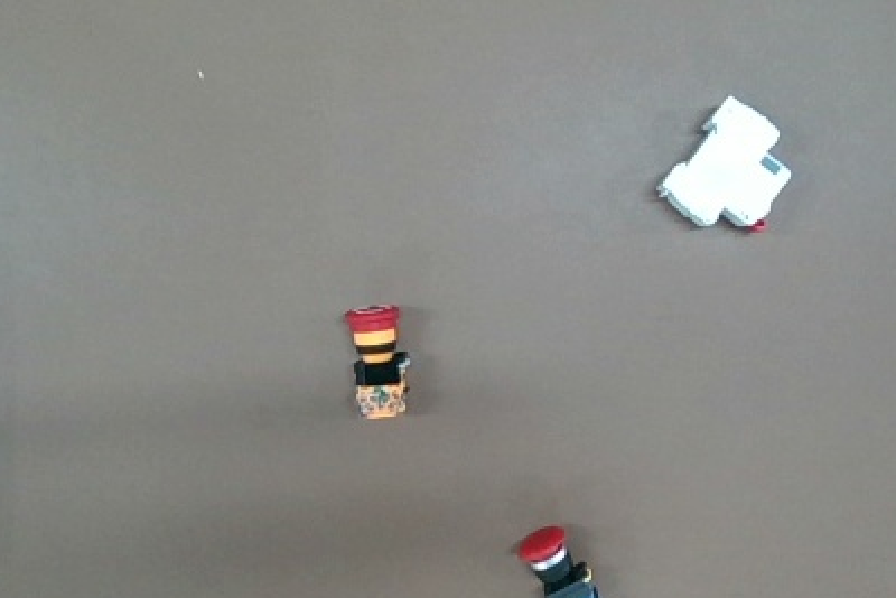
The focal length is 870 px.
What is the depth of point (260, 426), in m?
0.645
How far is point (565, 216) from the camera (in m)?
0.618
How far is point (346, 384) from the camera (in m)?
0.639
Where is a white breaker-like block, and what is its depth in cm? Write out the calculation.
Pixel: (731, 180)
Opposite edges: (696, 222), (770, 124)
Size in the image = sqrt((770 - 696)^2 + (222 - 124)^2) = 123 px
Real size: about 8.0 cm
Depth = focal length * real size / size in the image = 870 * 8.0 / 123 = 56.6 cm
